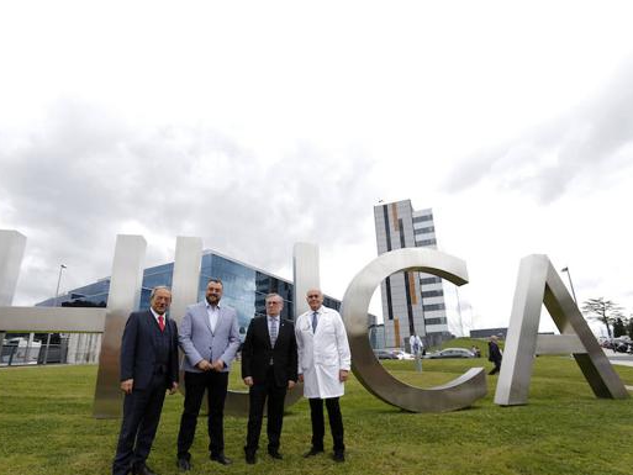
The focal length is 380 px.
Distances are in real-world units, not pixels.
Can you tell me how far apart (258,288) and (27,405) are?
4876 cm

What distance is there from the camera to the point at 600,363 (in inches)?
340

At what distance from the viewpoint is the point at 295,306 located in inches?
248

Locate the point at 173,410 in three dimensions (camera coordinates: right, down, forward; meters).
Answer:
(-2.68, 3.24, 6.95)

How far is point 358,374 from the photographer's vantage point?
6.52 m

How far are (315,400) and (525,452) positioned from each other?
2.45 metres

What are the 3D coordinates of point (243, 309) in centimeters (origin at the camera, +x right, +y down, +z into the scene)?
(-1009, 991, 5171)

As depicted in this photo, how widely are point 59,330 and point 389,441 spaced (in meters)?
5.32

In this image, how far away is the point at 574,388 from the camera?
10455 millimetres

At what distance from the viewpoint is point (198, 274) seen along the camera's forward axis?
6354 millimetres

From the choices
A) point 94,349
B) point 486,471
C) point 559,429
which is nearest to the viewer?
point 486,471

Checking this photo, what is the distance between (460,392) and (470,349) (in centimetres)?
3579

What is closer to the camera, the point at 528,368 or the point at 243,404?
the point at 243,404

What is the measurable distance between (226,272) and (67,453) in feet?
151

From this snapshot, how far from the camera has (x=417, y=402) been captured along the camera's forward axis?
267 inches

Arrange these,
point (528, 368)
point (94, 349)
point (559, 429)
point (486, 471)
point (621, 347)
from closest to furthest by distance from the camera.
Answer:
point (486, 471)
point (559, 429)
point (528, 368)
point (94, 349)
point (621, 347)

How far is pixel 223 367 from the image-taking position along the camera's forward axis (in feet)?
13.8

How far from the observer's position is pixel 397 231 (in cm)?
7232

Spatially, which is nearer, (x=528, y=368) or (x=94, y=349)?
(x=528, y=368)

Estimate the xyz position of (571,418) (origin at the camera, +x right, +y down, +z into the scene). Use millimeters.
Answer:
(4091, 2931, 6390)

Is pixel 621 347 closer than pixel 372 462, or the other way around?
pixel 372 462

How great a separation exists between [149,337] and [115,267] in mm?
3037

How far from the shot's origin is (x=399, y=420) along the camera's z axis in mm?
6110
